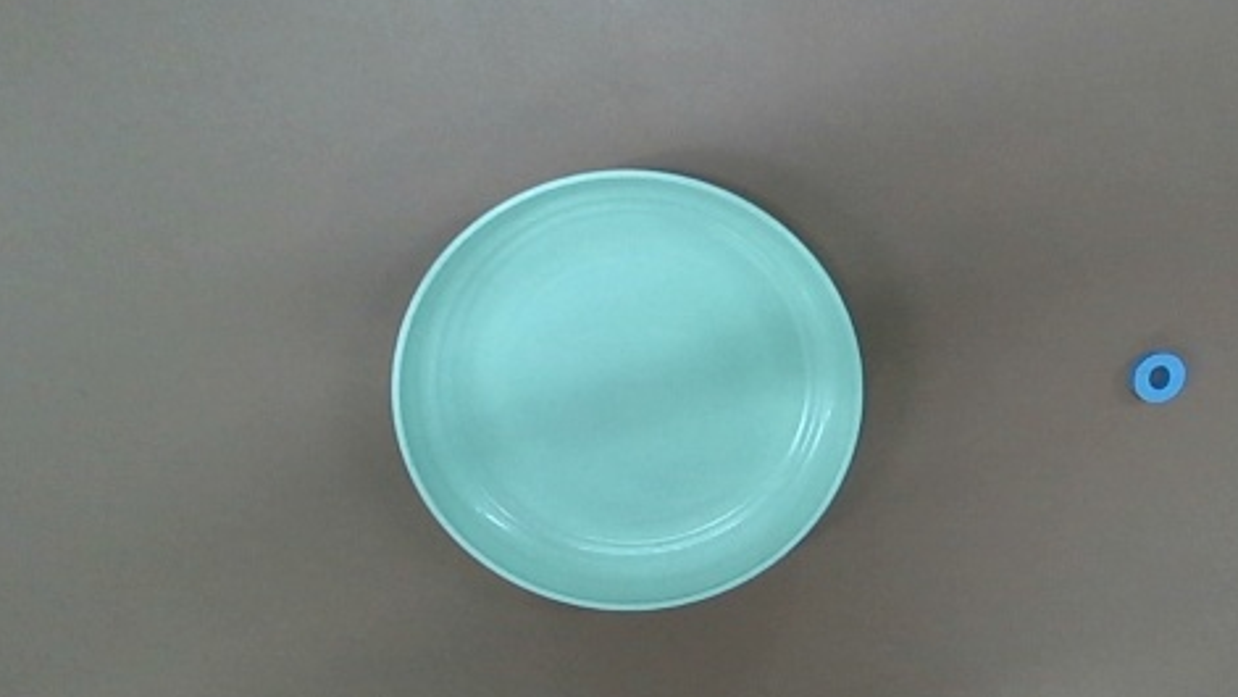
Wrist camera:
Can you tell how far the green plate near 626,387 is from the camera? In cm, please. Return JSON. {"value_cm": 45.0}
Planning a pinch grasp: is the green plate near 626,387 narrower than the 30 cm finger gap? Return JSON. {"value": true}
